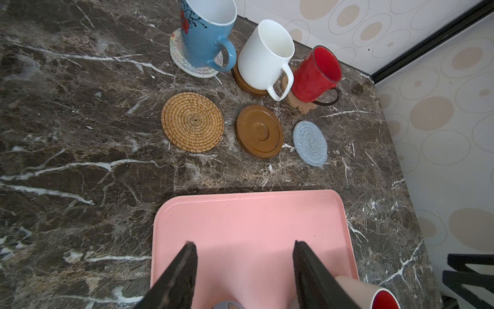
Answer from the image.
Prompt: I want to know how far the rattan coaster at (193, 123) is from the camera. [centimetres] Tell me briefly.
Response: I'd say 30.1 centimeters.

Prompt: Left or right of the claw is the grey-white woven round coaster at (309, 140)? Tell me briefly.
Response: It's right for the grey-white woven round coaster at (309, 140).

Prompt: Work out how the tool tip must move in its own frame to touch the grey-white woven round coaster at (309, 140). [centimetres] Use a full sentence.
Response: Go 15.9 centimeters to the right, 6.9 centimeters down and 31.9 centimeters forward.

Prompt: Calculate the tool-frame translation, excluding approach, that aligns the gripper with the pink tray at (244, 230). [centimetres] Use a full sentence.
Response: Move the gripper 0.2 centimeters to the right and 14.7 centimeters down.

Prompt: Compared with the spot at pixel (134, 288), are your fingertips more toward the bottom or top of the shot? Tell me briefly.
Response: The fingertips are closer to the top edge than the spot at pixel (134, 288).

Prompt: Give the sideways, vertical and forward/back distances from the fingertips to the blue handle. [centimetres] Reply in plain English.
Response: Should be 3.1 centimeters to the left, 11.4 centimeters up and 24.8 centimeters forward.

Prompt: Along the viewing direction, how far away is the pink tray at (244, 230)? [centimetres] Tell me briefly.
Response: I'd estimate 29.0 centimeters.

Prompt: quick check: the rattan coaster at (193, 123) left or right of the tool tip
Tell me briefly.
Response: I'm going with left.

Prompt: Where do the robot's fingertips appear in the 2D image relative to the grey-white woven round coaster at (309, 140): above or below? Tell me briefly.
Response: In the 2D image, the robot's fingertips are below the grey-white woven round coaster at (309, 140).

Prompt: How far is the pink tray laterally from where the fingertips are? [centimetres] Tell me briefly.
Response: 0.2 centimeters to the right, approximately.

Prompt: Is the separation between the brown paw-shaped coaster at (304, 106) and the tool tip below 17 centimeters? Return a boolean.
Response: False

